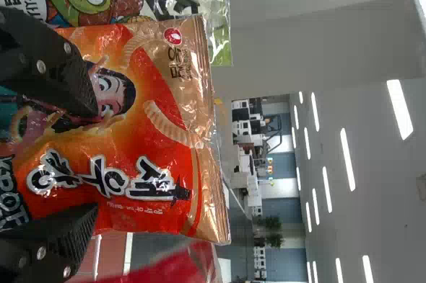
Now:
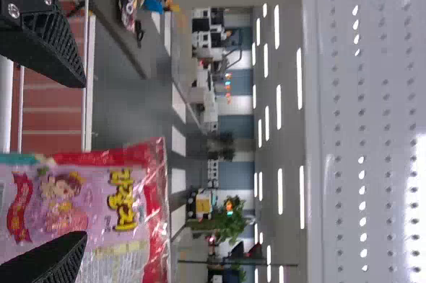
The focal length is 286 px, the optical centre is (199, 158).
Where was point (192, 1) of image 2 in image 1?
[233, 93]
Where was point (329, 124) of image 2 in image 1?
out of view
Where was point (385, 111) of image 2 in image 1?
out of view
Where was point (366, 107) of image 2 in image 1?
out of view
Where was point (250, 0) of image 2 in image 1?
[290, 88]
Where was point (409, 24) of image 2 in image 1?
out of view
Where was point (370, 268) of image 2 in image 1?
out of view
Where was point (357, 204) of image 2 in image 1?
out of view
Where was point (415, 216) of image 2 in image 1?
out of view
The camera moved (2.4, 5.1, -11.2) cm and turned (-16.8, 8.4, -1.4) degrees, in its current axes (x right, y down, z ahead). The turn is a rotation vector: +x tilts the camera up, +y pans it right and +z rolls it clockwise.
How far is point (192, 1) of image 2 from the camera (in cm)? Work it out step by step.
Same point in image 1: (233, 93)
Lens distortion: small
Without the rotation = (233, 93) rotated by (16.8, -8.4, 1.4) degrees = (195, -3)
Disparity in y = -3 − 1 = -4 px, too small to triangulate
Depth ≈ 208.5 cm
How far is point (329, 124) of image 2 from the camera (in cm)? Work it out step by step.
Same point in image 1: out of view, so can't triangulate
Depth ≈ 28.3 cm
